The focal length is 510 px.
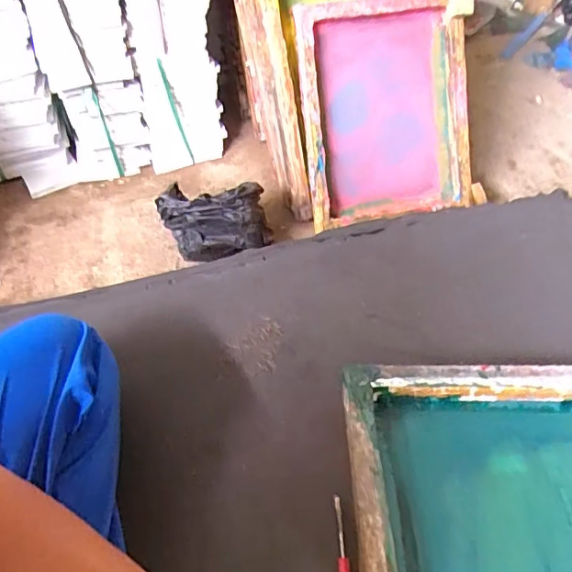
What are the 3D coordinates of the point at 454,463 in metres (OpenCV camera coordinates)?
(0.192, 0.202, 0.611)

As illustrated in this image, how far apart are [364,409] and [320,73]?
1.815ft

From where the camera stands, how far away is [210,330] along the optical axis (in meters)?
0.718

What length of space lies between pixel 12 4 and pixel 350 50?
57.0 cm

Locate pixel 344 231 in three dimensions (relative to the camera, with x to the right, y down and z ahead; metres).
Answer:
(0.092, -0.086, 0.812)

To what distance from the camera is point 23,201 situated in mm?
1014

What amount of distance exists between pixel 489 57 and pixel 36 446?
4.269 feet

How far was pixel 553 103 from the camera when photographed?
1.220m

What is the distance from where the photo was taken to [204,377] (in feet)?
2.245

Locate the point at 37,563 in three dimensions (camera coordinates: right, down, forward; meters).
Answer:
(-0.171, 0.190, 0.356)

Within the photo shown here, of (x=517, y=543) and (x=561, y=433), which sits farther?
(x=561, y=433)

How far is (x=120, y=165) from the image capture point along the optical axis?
41.05 inches

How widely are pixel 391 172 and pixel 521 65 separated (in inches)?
23.75

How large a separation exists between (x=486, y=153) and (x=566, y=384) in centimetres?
54.4

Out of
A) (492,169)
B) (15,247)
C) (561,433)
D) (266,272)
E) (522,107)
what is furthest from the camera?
(522,107)

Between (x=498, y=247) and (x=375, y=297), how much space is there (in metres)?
0.213

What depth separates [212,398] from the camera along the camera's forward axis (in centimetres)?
67.2

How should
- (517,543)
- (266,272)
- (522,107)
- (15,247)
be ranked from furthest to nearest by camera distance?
(522,107), (15,247), (266,272), (517,543)

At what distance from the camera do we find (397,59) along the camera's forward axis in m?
0.863

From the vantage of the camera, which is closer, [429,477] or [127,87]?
[429,477]

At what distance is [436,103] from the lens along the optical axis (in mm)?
896

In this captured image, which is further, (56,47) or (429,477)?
(56,47)

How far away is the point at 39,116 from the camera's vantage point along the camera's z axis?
37.74 inches
